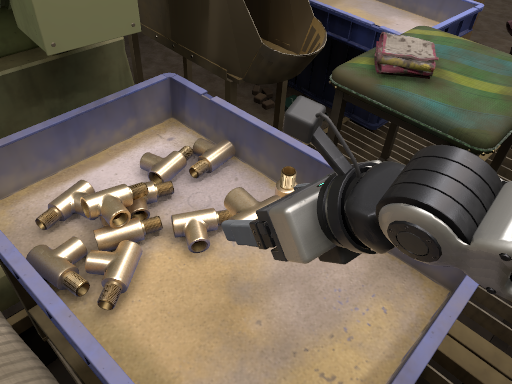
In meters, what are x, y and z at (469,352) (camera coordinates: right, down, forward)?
(0.408, 0.307, 0.833)

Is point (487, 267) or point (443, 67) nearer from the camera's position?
point (487, 267)

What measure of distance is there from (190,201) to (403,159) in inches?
32.71

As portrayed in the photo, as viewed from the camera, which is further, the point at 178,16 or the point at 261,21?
the point at 261,21

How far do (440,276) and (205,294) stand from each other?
0.995ft

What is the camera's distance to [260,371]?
0.47 meters

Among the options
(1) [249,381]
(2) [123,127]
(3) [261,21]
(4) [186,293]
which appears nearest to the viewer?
(1) [249,381]

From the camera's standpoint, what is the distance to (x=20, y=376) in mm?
373

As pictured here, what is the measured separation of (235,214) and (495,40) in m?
1.98

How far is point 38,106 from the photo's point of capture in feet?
2.35

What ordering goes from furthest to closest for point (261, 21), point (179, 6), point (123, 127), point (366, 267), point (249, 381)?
point (261, 21) → point (179, 6) → point (123, 127) → point (366, 267) → point (249, 381)

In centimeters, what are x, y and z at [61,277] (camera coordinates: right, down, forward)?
(-23.1, 10.2, 51.8)

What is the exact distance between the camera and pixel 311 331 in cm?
51.0

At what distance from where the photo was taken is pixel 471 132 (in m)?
0.63

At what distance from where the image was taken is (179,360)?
47.6 centimetres

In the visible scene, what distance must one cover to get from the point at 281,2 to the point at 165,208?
633 mm

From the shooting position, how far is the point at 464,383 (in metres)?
0.83

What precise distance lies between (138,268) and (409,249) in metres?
0.39

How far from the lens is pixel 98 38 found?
603mm

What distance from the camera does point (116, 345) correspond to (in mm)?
485

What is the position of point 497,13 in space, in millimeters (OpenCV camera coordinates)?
(1228, -907, 2217)

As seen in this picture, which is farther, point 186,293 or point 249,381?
point 186,293

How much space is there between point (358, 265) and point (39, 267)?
404mm
